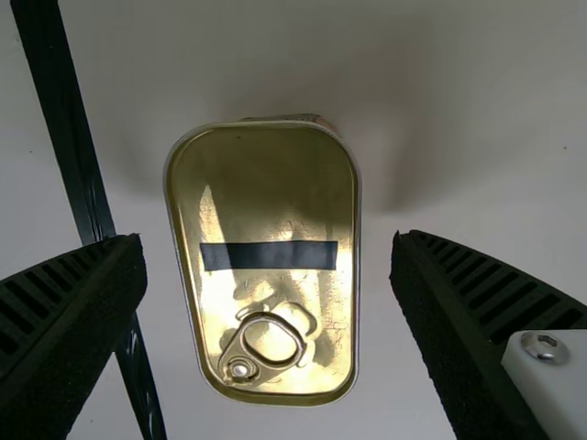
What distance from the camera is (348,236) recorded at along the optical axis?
10.8cm

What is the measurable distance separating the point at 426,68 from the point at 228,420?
20.6cm

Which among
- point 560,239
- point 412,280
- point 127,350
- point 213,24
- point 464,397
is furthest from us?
point 127,350

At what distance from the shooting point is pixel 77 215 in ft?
0.541

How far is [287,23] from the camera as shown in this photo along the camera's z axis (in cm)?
12.9

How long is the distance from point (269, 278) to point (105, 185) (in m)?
0.093

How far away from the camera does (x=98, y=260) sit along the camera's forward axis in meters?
0.097

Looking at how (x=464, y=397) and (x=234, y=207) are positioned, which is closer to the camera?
(x=464, y=397)

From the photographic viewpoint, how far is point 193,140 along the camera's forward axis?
0.101 m

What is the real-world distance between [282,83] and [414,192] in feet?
0.225

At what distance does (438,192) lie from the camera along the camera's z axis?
0.148m

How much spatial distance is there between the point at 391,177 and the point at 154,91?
10.1cm

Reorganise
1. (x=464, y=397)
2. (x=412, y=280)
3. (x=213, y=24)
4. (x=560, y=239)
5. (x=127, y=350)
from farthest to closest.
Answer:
1. (x=127, y=350)
2. (x=560, y=239)
3. (x=213, y=24)
4. (x=412, y=280)
5. (x=464, y=397)

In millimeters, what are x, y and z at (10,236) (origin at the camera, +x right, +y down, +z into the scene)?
(-137, 8, 172)

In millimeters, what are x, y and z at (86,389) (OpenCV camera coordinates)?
(-47, 38, 80)

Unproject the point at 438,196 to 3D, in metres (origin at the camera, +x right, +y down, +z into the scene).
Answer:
(0.060, -0.010, 0.149)

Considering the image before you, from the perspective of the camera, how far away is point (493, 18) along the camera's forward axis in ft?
0.407

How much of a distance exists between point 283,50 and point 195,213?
0.229 ft

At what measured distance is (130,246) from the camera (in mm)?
107

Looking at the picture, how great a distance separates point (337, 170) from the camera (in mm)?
101

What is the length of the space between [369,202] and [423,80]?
0.167 feet

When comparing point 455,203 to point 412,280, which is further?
point 455,203

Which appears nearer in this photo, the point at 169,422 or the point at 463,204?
the point at 463,204
